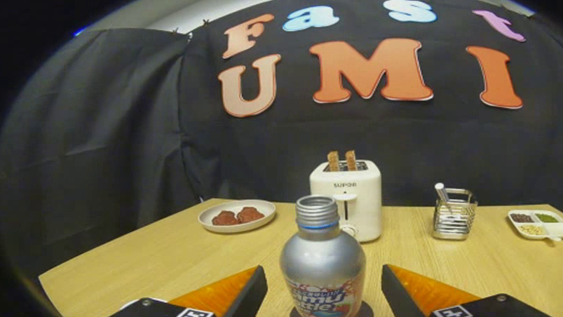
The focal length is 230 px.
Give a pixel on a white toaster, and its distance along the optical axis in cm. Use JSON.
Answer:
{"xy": [347, 198], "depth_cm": 37.2}

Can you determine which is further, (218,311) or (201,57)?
(201,57)

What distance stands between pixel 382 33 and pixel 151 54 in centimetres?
94.0

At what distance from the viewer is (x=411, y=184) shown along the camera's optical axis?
0.60 m

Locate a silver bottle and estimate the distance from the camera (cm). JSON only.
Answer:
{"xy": [322, 266], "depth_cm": 14.9}

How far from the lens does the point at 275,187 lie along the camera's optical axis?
831 mm

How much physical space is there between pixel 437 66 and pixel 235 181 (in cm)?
86.1

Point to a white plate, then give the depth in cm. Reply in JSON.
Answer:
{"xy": [236, 215], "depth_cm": 62.2}

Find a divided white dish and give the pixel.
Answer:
(540, 223)

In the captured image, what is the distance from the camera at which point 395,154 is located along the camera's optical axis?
2.017 ft

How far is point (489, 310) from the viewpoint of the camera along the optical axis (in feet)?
0.14

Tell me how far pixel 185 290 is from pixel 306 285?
10.71 inches

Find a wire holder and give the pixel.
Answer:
(454,213)

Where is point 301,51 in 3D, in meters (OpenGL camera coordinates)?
(0.051, 0.415, -0.693)

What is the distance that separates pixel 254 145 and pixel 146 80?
614 mm

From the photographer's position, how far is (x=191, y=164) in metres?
0.92

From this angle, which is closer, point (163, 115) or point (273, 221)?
point (273, 221)

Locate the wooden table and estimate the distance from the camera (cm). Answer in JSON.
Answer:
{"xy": [492, 267], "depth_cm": 21.3}

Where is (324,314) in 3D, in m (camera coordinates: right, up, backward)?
(0.035, -0.163, -0.162)

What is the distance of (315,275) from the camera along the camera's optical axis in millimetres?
149

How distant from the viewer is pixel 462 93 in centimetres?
48.6

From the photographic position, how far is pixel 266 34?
29.12 inches

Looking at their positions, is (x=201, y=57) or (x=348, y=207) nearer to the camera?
(x=348, y=207)
